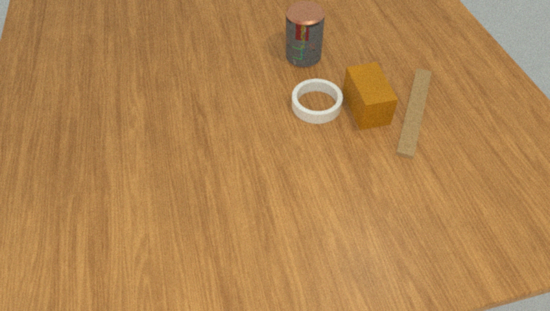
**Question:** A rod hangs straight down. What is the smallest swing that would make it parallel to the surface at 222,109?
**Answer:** 90°.

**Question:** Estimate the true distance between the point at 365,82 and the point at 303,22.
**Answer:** 16.3 centimeters.

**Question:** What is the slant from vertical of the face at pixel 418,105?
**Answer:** 90°.

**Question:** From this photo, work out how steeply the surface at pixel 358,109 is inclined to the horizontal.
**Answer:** 90°.

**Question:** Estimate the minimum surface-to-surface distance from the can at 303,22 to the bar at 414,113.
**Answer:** 19.0 centimeters.

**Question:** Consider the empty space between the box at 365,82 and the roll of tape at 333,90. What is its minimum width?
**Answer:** 1.1 centimeters.

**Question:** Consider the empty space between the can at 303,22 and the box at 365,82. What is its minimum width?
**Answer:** 9.2 centimeters.

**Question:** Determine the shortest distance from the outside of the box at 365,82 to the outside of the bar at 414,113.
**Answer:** 2.1 centimeters.

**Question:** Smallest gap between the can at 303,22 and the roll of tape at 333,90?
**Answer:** 5.7 centimeters.

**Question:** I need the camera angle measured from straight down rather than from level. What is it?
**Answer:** 37°.

